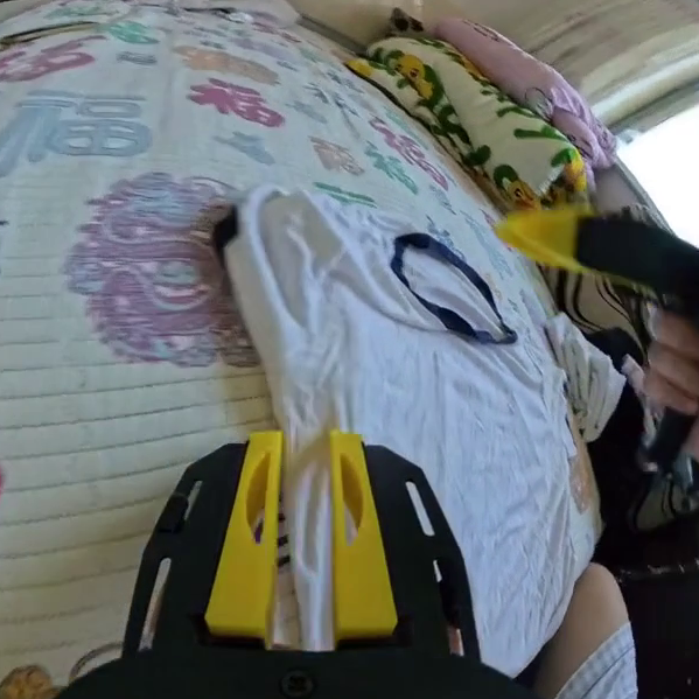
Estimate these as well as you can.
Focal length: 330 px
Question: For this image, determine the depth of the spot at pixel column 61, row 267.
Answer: I'd estimate 160mm.

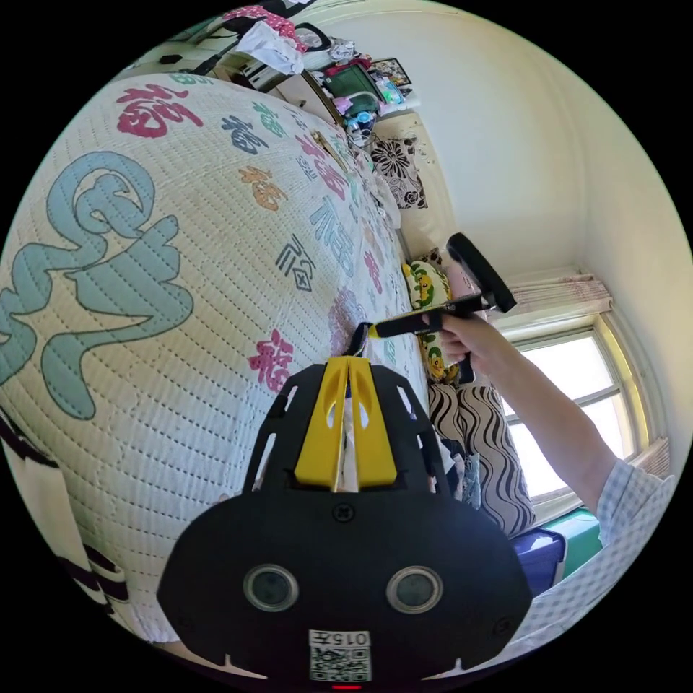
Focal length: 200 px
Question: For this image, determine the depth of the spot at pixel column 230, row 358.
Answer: I'd estimate 144mm.

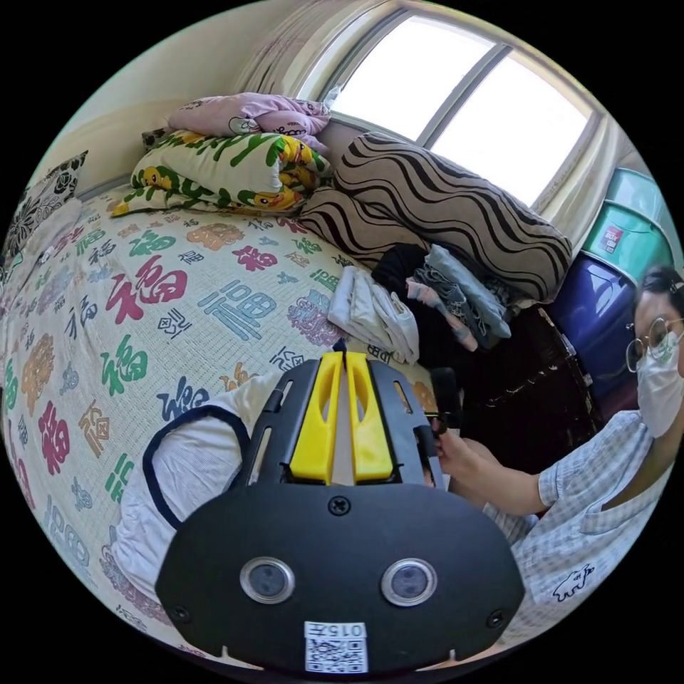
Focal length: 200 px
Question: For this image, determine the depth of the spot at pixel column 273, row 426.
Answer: I'd estimate 75mm.

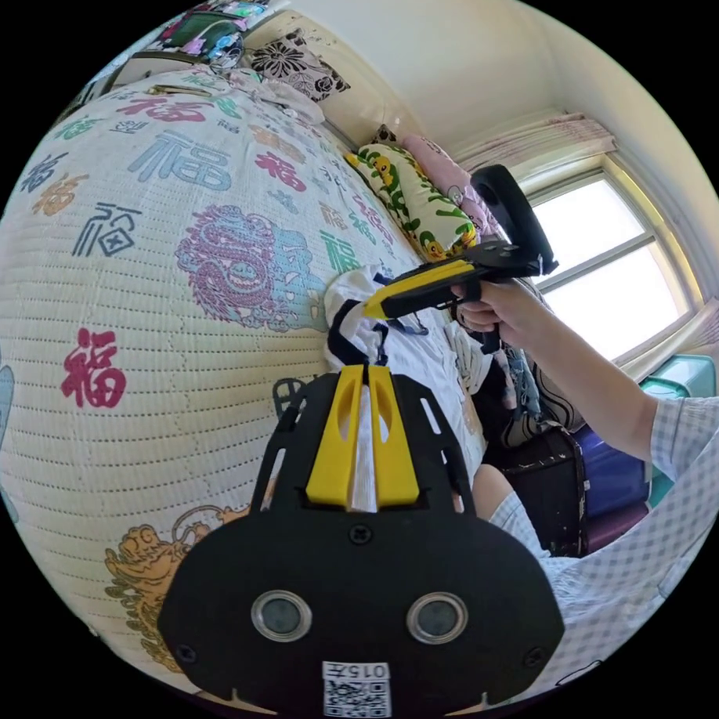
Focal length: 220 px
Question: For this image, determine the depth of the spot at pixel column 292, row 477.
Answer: I'd estimate 65mm.

